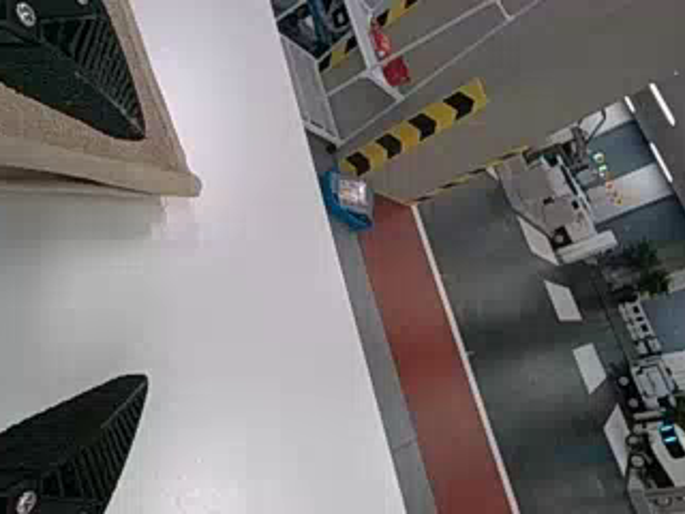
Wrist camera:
camera to the towel at (31, 123) distance pls
A. 0.24 metres
B. 0.12 metres
A
Does the surface at (623, 41) sit beyond the 3.1 metres mark from the camera?
A. No
B. Yes
A
How far into the scene is the surface at (606, 467), counting from the camera?
A. 2.29 metres
B. 4.94 metres
C. 10.67 metres
D. 1.06 metres
B
